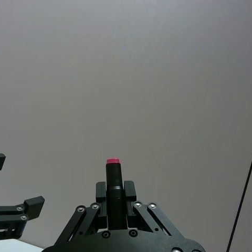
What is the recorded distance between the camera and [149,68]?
38.3 centimetres

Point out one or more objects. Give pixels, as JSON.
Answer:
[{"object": "pen", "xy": [113, 176]}]

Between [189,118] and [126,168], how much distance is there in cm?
15.1

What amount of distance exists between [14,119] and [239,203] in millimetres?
459

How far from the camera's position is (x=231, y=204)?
40.4 centimetres

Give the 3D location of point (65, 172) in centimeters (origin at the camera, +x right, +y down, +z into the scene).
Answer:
(-12.1, 9.4, 40.3)

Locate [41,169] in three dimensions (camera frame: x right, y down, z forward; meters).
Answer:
(-0.169, 0.087, 0.401)

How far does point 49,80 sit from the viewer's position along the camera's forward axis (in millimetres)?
382

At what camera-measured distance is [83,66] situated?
1.252ft

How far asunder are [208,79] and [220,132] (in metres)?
0.099

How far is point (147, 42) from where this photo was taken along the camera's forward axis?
38.0cm

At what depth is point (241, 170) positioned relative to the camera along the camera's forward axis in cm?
39.6

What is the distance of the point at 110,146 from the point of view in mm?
396

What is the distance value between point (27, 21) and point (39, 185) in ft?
1.027

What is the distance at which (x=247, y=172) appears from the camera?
39.6cm
